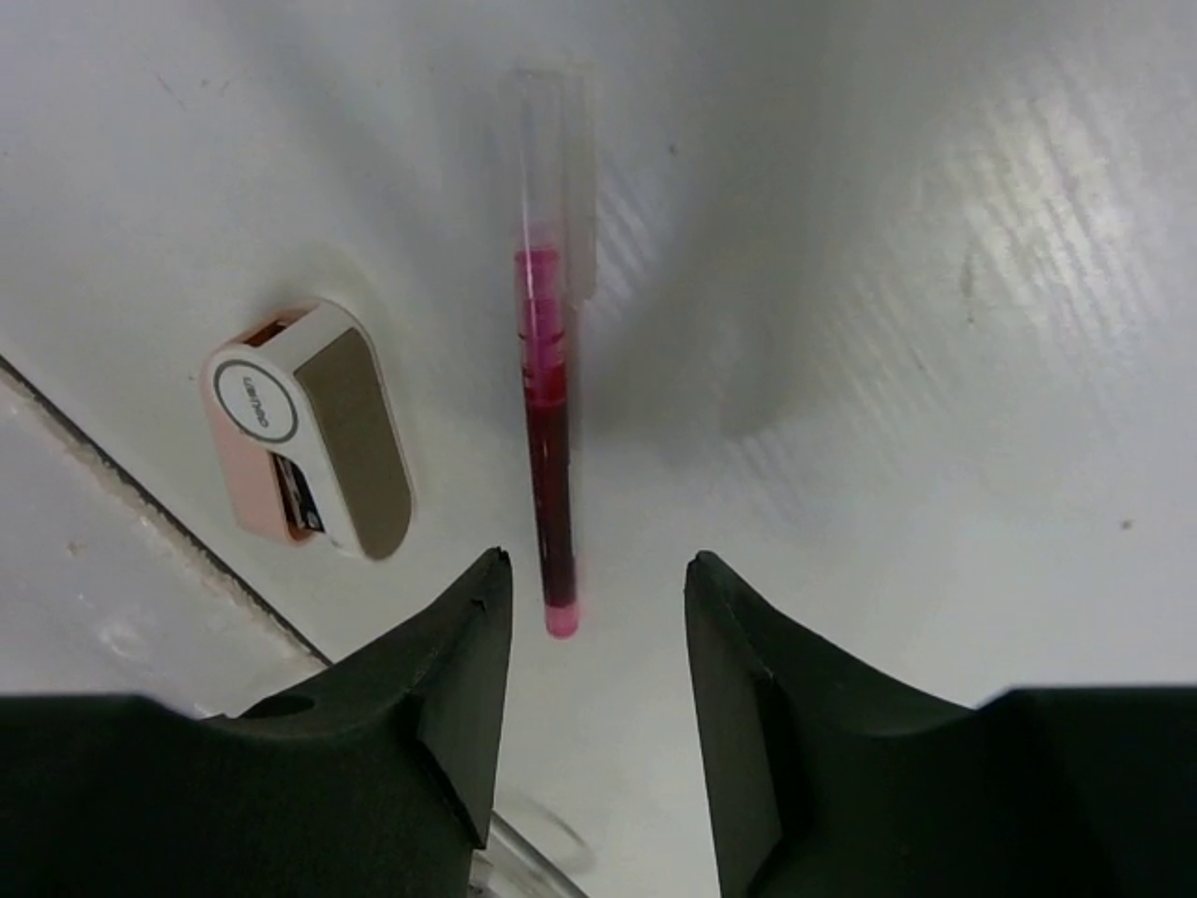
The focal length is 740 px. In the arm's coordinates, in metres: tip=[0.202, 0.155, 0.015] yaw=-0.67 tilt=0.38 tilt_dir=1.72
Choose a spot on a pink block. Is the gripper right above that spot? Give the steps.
Pink block: pixel (309, 459)
Where the gripper would land: (637, 473)
Gap right in the picture ~ -0.069 m
Gap up in the picture ~ 0.009 m
Picture right, in the arm's axes = (cos(yaw), sin(yaw)) = (cos(-0.67), sin(-0.67)) = (0.784, -0.621)
Picture up, in the arm's axes = (-sin(yaw), cos(yaw)) = (0.621, 0.784)
Move = gap right * picture right + gap up * picture up = -0.069 * (0.784, -0.621) + 0.009 * (0.621, 0.784) = (-0.049, 0.050) m
New position = tip + move = (0.202, 0.155) + (-0.049, 0.050) = (0.153, 0.205) m
Distance to move = sqrt((-0.049)**2 + 0.050**2) = 0.070 m
Lined up (within 0.02 m)? 0.070 >= 0.02, so no
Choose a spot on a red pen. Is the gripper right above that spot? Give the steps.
Red pen: pixel (543, 468)
Where the gripper would land: (637, 473)
Gap right in the picture ~ -0.022 m
Gap up in the picture ~ 0.002 m
Picture right, in the arm's axes = (cos(yaw), sin(yaw)) = (cos(-0.67), sin(-0.67)) = (0.784, -0.621)
Picture up, in the arm's axes = (-sin(yaw), cos(yaw)) = (0.621, 0.784)
Move = gap right * picture right + gap up * picture up = -0.022 * (0.784, -0.621) + 0.002 * (0.621, 0.784) = (-0.016, 0.015) m
New position = tip + move = (0.202, 0.155) + (-0.016, 0.015) = (0.186, 0.170) m
Distance to move = sqrt((-0.016)**2 + 0.015**2) = 0.022 m
Lined up (within 0.02 m)? 0.022 >= 0.02, so no
